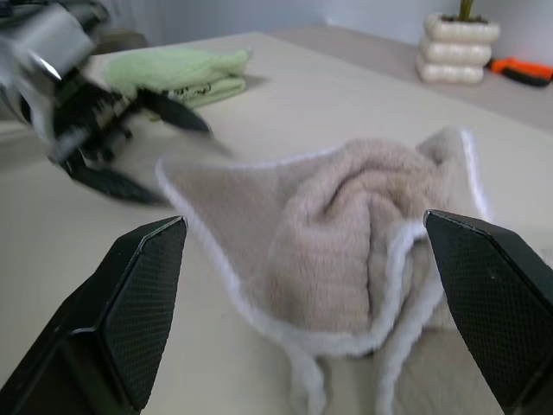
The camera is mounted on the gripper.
With the spot at pixel (318, 258) as zero, what's the depth of the spot at pixel (450, 132)?

Approx. 0.060 m

Next: depth of the spot at pixel (71, 169) minus depth of the spot at pixel (169, 266).

Approx. 0.158 m

Is the spot at pixel (71, 62) farther from the camera than the spot at pixel (490, 81), or is it the other way around?

The spot at pixel (490, 81)

Looking at this photo, what's the depth of the spot at pixel (391, 252)?

Approx. 0.145 m

Work out how far the spot at pixel (71, 169) is from the spot at pixel (490, 81).

Approx. 0.558 m

